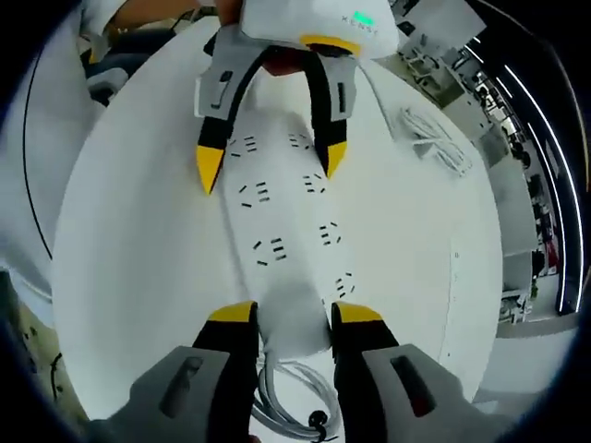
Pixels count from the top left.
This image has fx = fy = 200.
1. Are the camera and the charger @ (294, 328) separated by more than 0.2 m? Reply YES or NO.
NO
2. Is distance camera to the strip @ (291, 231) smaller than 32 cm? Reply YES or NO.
YES
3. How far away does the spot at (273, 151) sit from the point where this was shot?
That's 15.4 cm.
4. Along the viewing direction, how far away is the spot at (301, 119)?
About 18.3 cm.
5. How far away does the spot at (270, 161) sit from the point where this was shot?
15.1 cm or so.
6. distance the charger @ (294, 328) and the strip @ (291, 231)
Close to 6.9 cm.
